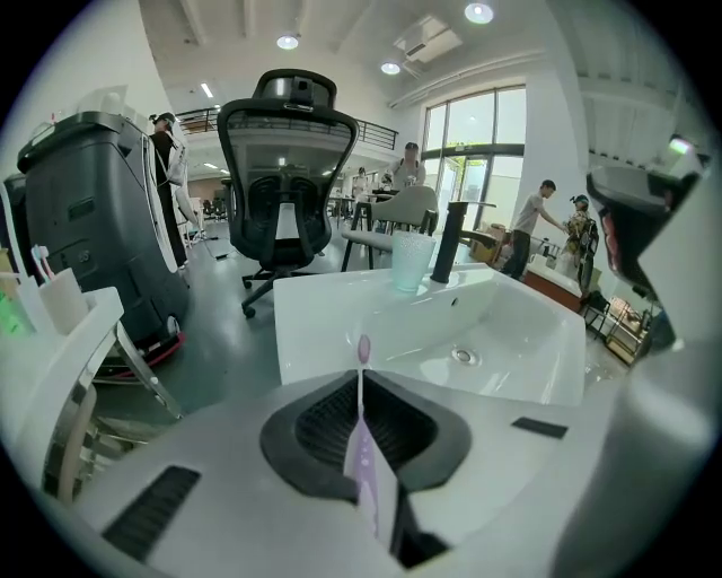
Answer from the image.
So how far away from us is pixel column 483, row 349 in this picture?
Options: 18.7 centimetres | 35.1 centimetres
35.1 centimetres
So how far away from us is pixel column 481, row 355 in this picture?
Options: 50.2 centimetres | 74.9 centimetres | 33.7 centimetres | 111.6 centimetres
33.7 centimetres
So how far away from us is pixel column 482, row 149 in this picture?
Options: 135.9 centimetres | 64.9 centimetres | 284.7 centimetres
284.7 centimetres
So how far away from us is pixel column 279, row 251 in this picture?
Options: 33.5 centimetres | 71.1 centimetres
71.1 centimetres
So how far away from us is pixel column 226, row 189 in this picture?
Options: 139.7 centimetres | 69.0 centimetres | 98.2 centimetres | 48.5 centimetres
69.0 centimetres
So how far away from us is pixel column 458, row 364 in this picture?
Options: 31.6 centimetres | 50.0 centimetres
31.6 centimetres
